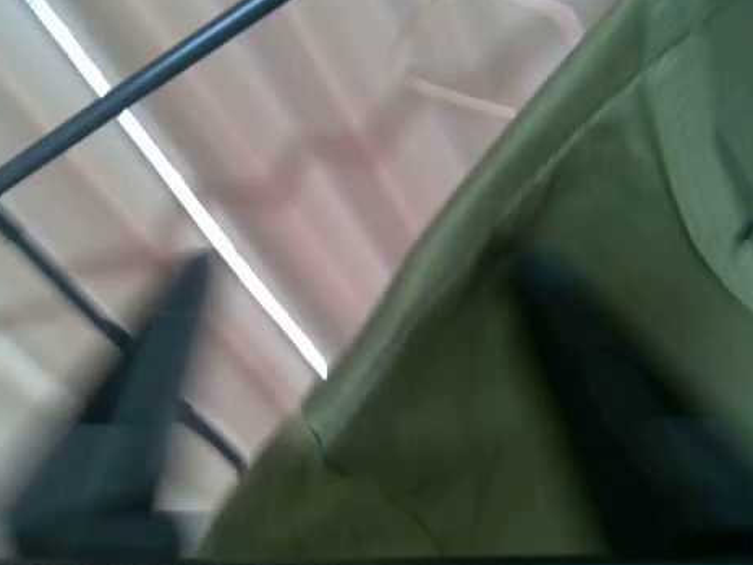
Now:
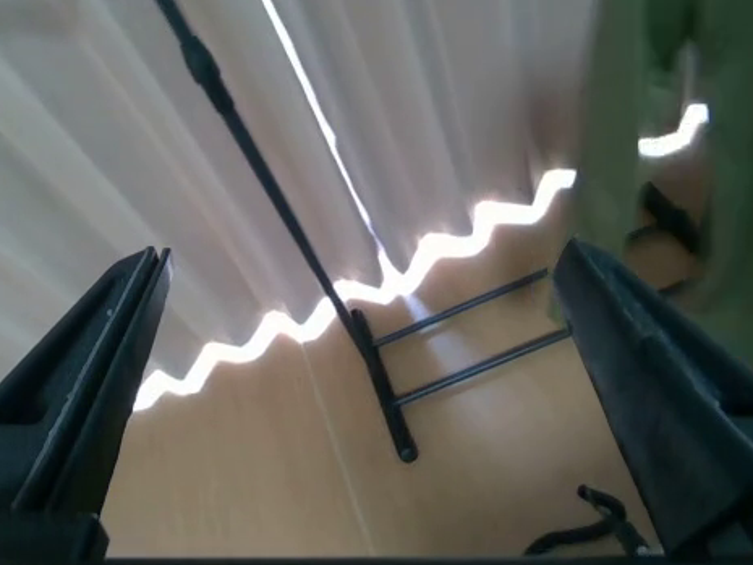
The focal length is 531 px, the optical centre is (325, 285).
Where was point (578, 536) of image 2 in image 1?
out of view
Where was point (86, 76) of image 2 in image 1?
[97, 350]
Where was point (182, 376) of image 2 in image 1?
out of view
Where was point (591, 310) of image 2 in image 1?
on the gripper
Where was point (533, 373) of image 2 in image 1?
out of view
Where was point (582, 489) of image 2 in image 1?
out of view
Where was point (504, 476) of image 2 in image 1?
out of view
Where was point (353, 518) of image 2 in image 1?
out of view
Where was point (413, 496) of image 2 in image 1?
out of view
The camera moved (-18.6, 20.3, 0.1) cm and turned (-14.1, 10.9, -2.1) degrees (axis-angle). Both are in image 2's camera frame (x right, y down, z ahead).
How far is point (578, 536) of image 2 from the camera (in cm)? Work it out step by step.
Match in image 1: out of view, so can't triangulate
Depth by eye ~ 87.9 cm
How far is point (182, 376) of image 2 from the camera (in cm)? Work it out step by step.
Match in image 1: out of view, so can't triangulate
Depth by eye ~ 134.4 cm
